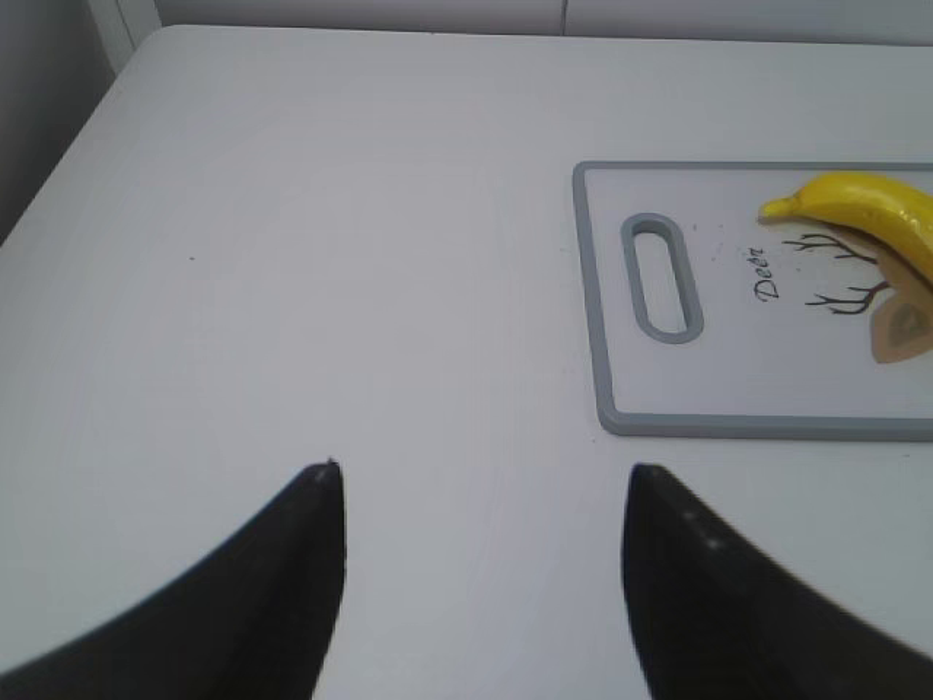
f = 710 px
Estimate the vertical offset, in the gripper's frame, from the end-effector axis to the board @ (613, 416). 10.6 cm down
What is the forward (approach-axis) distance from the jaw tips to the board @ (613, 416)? 24.3 cm
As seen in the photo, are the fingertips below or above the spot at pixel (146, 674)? above
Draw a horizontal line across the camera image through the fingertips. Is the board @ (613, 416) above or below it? above
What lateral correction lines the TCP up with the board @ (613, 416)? 7.3 cm right
